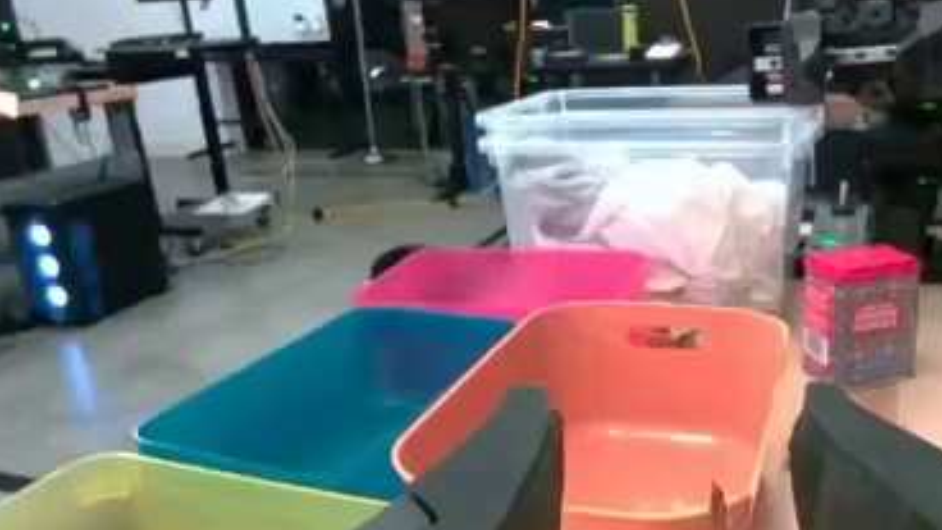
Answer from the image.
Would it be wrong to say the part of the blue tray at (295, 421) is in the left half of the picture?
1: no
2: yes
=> 1
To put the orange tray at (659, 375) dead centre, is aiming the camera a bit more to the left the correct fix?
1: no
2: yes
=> 1
